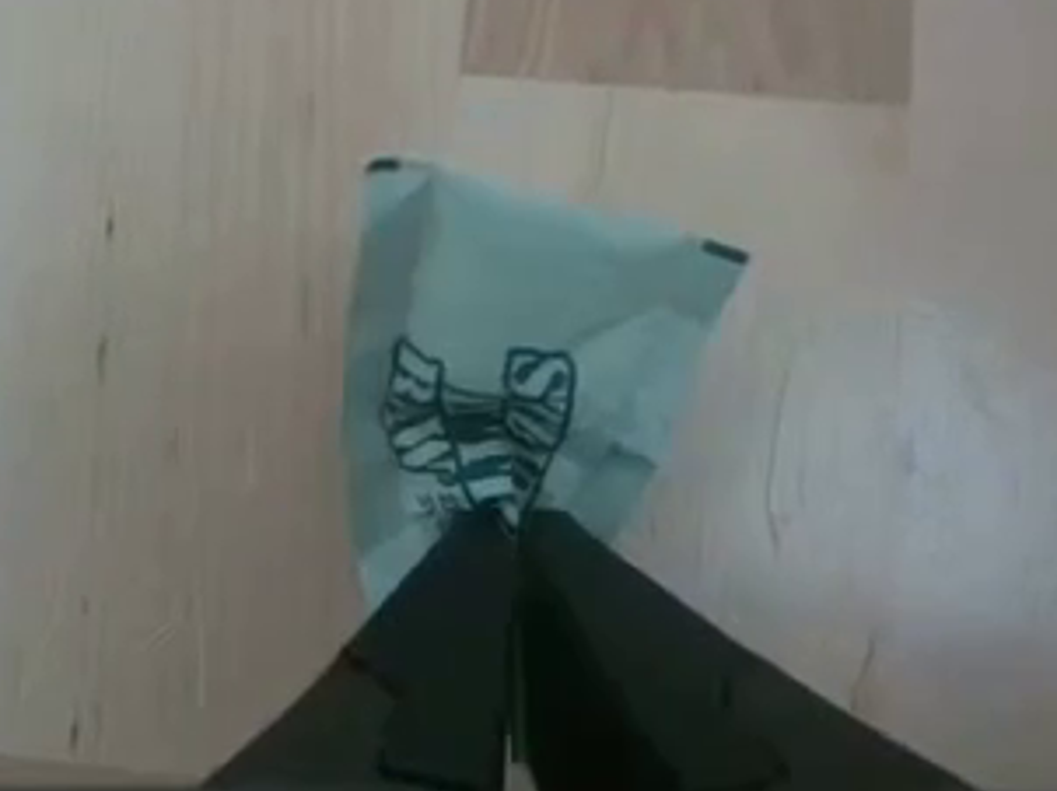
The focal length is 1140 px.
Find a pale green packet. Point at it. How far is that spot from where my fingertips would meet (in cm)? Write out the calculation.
Where the fingertips would meet: at (514, 553), depth ≈ 10.9 cm
Pale green packet: at (533, 302), depth ≈ 10.4 cm
Ahead = object depth - fingertip depth = 10.4 - 10.9 = -0.5 cm
Right of the fingertips ≈ 0.1 cm
Down from the fingertips ≈ -2.4 cm
Straight-line distance = √(ahead² + right² + down²) = √((-0.5)² + 0.1² + (-2.4)²) = 2.5 cm
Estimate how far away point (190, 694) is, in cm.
10.1
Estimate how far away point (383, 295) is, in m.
0.105
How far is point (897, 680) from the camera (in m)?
0.097
